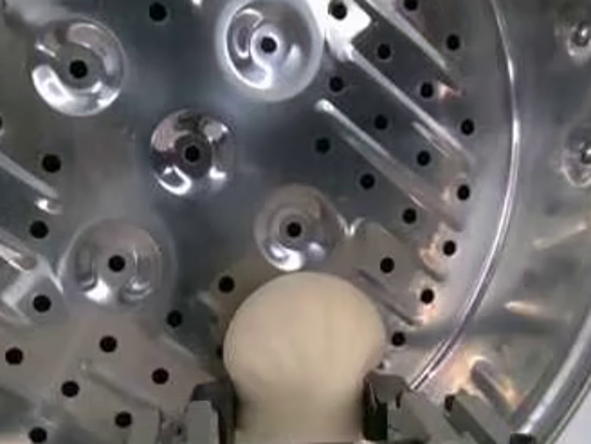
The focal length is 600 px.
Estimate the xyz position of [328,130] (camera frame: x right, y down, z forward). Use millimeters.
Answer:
(13, -35, 237)

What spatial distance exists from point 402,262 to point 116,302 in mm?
116

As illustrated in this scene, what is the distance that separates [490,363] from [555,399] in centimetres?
2.8

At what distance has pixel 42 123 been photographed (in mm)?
210

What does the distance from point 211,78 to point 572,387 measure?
17.2 centimetres

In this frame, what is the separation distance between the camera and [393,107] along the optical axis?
9.55 inches

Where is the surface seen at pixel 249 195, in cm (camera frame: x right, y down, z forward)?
(-1.8, -1.0, 23.2)

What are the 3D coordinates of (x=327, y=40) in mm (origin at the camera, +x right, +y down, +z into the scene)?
(12, -69, 234)

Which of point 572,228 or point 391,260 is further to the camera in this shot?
point 391,260

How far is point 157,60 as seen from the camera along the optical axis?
218mm

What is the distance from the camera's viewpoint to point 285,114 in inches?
9.13

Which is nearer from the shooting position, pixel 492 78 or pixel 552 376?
pixel 552 376

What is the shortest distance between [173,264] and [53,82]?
0.258 ft

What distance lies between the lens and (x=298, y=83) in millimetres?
233

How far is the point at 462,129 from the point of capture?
0.250 metres

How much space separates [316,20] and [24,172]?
0.123 m

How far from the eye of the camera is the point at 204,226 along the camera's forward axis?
228 millimetres

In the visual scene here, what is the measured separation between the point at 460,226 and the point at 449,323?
0.041 m

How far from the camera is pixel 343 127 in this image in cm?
23.9

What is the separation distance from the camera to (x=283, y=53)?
0.756ft
